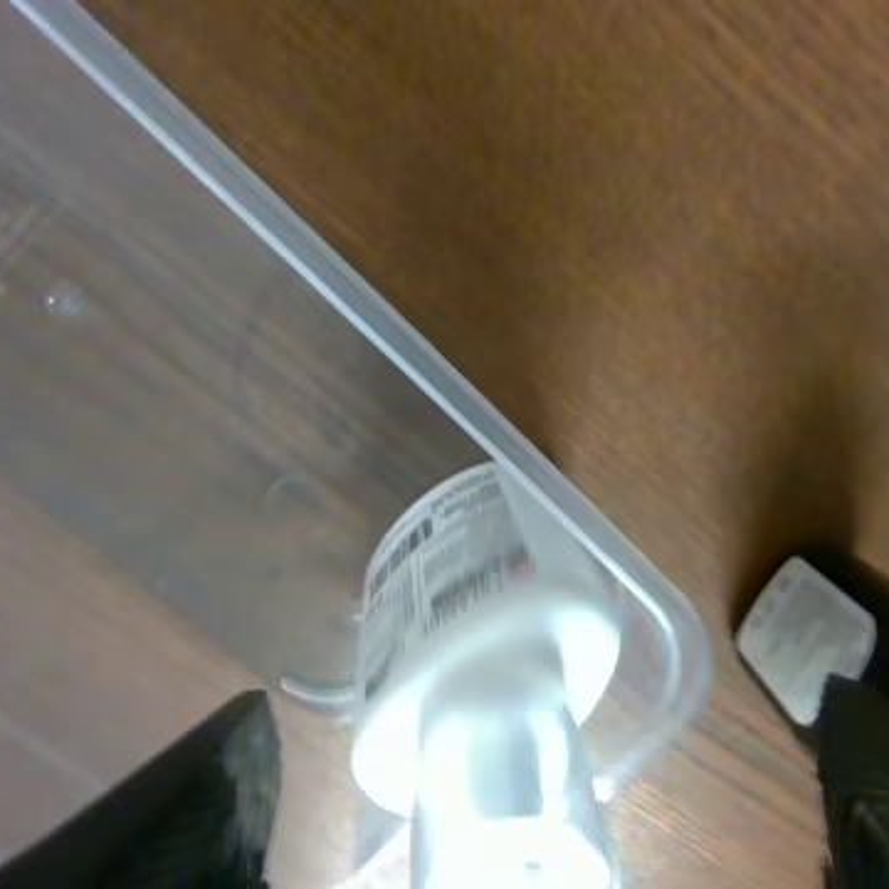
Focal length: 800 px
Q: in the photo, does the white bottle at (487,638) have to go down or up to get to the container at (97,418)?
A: Up.
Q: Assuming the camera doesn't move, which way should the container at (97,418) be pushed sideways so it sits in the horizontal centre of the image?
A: Right.
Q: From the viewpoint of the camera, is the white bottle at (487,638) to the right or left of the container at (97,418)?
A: Right.
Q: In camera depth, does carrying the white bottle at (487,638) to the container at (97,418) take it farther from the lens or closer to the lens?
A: Farther.
